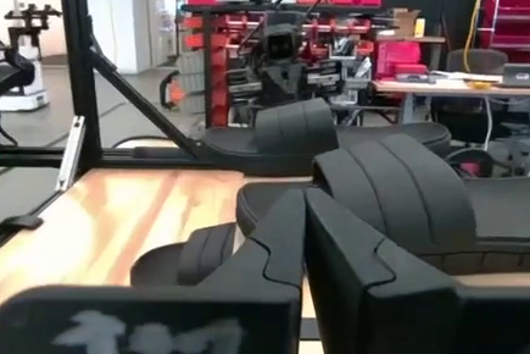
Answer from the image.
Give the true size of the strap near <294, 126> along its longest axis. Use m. 0.076 m
